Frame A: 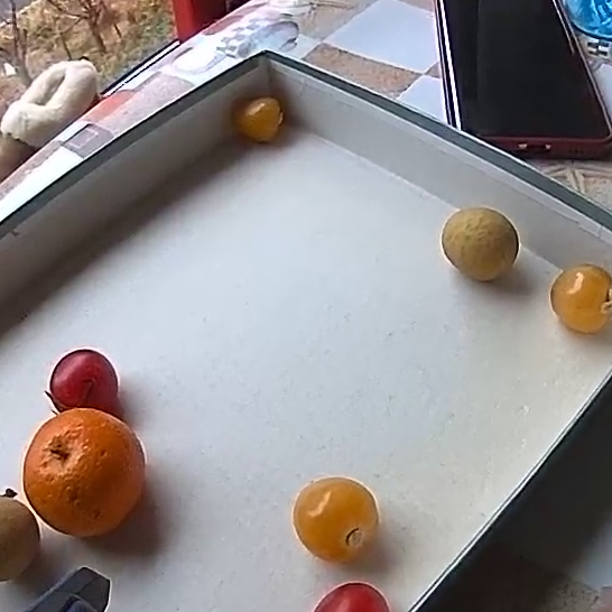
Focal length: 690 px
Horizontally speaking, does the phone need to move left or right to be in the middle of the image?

left

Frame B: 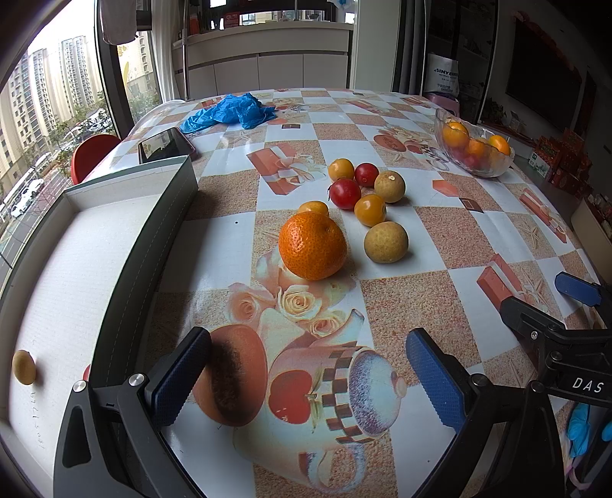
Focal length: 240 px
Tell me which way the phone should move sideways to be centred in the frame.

right

